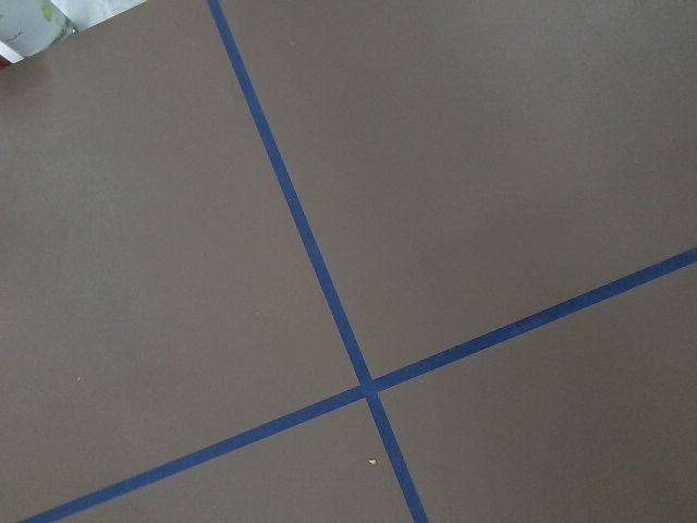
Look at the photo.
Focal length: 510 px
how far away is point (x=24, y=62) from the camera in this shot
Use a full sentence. The range from the camera to point (x=24, y=62) is 0.472 m.
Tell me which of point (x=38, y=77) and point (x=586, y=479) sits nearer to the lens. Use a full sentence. Of point (x=38, y=77) and point (x=586, y=479), the one in front from the camera's view is point (x=586, y=479).
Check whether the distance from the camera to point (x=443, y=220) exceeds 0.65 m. No
